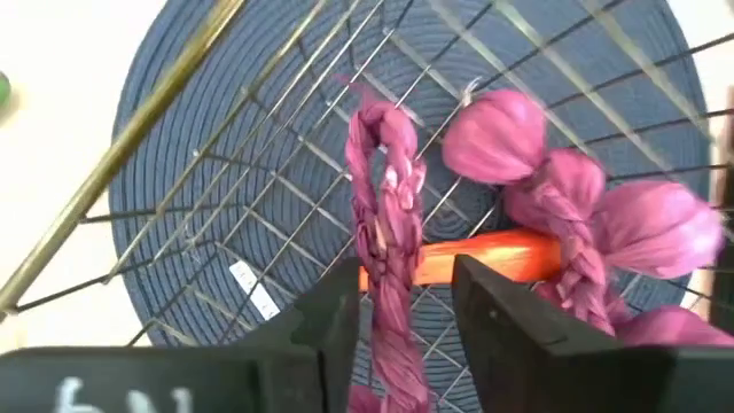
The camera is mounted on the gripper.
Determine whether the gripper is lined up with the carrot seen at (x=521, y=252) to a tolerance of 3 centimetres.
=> no
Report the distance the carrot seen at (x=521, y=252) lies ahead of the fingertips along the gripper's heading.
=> 9.0 centimetres
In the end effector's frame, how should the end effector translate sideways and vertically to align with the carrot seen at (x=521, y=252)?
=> 7.3 centimetres to the right; 4.0 centimetres down
